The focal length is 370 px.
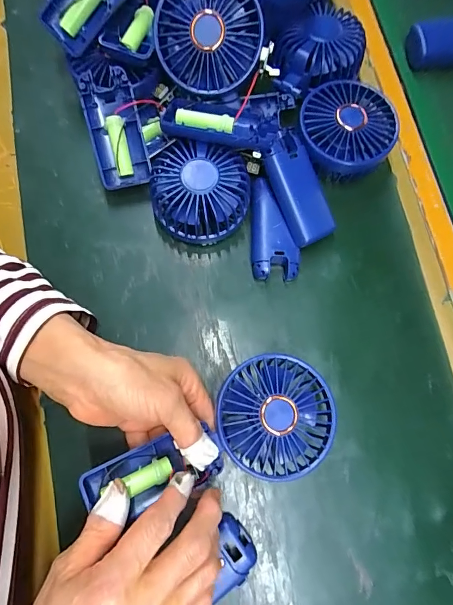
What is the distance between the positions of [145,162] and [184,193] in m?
0.062

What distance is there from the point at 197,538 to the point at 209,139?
281mm

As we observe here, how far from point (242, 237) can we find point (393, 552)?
0.933 feet

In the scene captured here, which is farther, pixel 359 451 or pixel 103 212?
pixel 103 212

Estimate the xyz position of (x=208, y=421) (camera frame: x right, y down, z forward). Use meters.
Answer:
(-0.013, 0.090, 0.279)

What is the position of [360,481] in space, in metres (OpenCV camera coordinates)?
(0.106, 0.142, 0.294)

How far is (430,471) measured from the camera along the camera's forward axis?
11.73 inches

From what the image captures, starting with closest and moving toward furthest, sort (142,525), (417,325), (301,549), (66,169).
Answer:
(142,525) < (301,549) < (417,325) < (66,169)

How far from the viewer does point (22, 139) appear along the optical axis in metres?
0.357

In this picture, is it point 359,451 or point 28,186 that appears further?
point 28,186

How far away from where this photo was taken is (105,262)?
33.1 cm

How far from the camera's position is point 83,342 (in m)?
0.237

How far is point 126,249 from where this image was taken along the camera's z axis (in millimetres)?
335

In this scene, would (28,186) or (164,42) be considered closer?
(164,42)

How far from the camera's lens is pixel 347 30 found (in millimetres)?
337

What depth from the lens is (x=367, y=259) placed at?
0.334m

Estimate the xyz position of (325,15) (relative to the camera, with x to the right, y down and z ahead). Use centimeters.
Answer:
(9.2, -26.5, 34.2)

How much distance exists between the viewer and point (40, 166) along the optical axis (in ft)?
1.153

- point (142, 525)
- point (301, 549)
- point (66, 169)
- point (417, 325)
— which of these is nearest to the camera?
point (142, 525)

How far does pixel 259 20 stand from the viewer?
29.1cm

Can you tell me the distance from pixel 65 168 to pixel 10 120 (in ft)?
0.246

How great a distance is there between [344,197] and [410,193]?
6.6 cm

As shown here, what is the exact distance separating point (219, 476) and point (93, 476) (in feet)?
0.317
